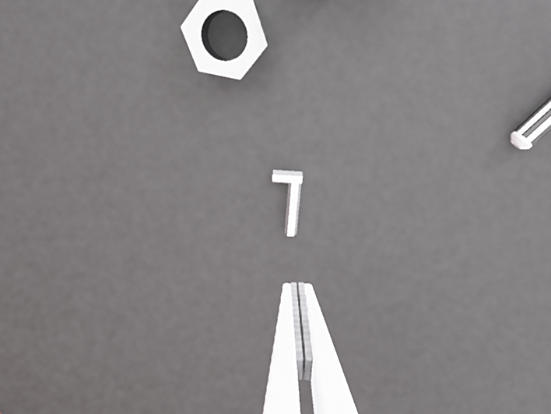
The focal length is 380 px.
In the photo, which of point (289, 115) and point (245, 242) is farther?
point (245, 242)

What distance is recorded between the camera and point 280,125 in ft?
0.76

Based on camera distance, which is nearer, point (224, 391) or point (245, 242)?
point (245, 242)

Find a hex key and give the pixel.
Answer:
[292, 197]

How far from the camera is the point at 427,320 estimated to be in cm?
29.2

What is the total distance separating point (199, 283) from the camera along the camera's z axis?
28.2 centimetres

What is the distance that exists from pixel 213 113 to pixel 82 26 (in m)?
0.08

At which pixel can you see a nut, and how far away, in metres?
(201, 38), 0.194 metres

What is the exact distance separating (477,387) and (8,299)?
1.266ft

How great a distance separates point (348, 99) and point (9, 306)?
0.29 m

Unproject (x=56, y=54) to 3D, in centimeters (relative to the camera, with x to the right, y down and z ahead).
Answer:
(-12.6, -8.7, 21.7)

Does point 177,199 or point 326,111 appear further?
point 177,199

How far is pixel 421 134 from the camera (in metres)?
0.23

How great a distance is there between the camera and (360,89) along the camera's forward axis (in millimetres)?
222

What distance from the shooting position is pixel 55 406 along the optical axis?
0.34 metres

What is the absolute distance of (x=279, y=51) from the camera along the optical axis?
21.4 cm

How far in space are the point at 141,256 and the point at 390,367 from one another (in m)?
0.22

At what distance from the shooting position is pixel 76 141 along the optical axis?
238 mm

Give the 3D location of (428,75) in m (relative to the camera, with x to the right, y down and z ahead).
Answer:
(0.088, -0.076, 0.218)
